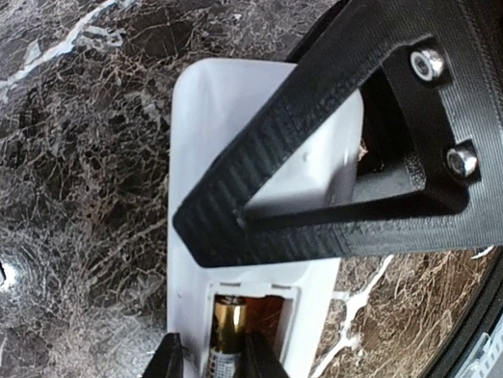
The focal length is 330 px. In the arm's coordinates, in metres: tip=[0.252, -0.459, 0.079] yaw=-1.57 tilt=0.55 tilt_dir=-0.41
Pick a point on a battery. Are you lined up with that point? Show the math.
Battery: pixel (229, 308)
Going straight down, the gripper lands at: (213, 344)
Gap right in the picture: about 0.003 m
Gap up in the picture: about 0.016 m
Picture right, in the arm's axes = (cos(yaw), sin(yaw)) = (cos(-1.57), sin(-1.57)) = (0.001, -1.000)
Picture up, in the arm's axes = (-sin(yaw), cos(yaw)) = (1.000, 0.001)
Move = gap right * picture right + gap up * picture up = 0.003 * (0.001, -1.000) + 0.016 * (1.000, 0.001) = (0.016, -0.003) m
Goal = tip + move = (0.252, -0.459) + (0.016, -0.003) = (0.268, -0.462) m
Length of the move = sqrt(0.016^2 + (-0.003)^2) = 0.016 m
Lined up (within 0.02 m)? 0.016 < 0.02, so yes
